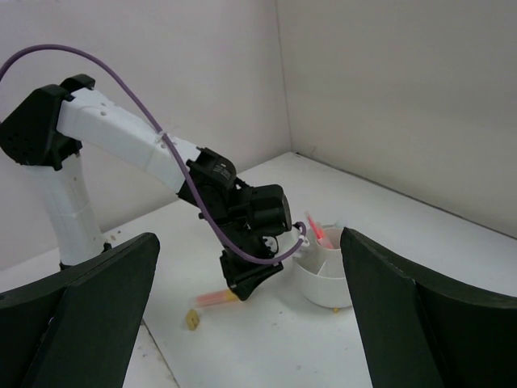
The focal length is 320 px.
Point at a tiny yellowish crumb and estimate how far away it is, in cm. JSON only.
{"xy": [192, 318], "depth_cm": 56.7}
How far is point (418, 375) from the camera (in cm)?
7.7
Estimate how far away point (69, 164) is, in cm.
47.0
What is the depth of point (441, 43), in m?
0.655
